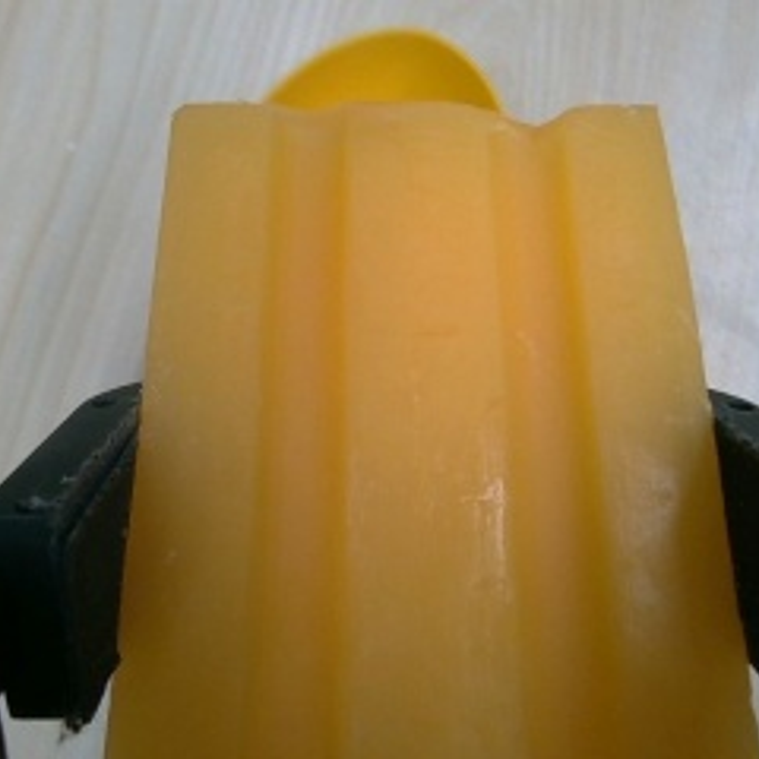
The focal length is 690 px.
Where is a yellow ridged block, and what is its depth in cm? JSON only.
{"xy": [428, 583], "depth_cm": 7.4}
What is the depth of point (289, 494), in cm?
7.6
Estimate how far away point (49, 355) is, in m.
0.220
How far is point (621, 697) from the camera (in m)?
0.072
